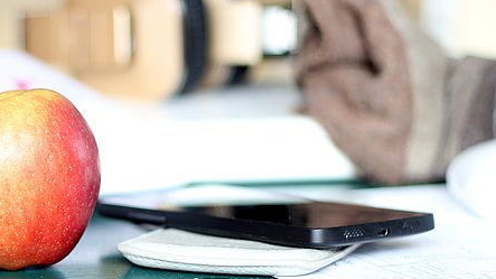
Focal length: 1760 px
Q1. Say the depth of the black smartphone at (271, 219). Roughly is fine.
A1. 68 cm.

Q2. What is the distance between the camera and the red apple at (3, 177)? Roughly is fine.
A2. 65 cm.

